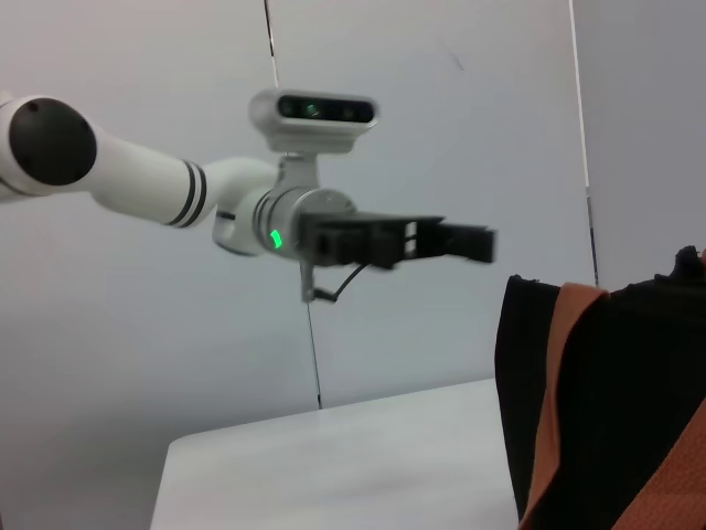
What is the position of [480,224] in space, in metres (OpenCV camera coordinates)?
(0.162, -0.057, 0.902)

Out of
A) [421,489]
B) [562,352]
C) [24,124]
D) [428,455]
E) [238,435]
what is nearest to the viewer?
[562,352]

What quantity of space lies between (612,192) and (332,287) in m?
0.387

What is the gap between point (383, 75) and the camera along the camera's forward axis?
86.0 cm

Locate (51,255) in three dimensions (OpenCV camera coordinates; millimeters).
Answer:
(-364, -13, 794)

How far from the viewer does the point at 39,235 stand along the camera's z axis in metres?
0.790

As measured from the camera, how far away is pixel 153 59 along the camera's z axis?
802 millimetres

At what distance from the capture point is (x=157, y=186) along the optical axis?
20.19 inches

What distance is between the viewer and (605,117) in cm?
87.3

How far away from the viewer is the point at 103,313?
31.90 inches

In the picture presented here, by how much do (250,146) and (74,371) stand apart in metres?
0.345

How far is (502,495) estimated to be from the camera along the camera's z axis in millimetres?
558

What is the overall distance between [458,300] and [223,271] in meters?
0.314

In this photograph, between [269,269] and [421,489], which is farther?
[269,269]

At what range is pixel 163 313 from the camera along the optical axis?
0.824 meters

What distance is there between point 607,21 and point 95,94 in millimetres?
631

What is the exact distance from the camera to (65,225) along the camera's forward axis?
0.795 meters

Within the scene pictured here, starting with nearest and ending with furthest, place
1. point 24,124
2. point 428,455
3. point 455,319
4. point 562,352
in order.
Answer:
point 562,352, point 24,124, point 428,455, point 455,319

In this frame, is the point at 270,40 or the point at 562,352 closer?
the point at 562,352

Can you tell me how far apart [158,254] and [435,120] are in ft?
1.287

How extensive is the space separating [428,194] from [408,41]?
0.198 metres

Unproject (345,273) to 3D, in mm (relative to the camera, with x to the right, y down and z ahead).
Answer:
(-19, 9, 869)

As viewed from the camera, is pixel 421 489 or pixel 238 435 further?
pixel 238 435
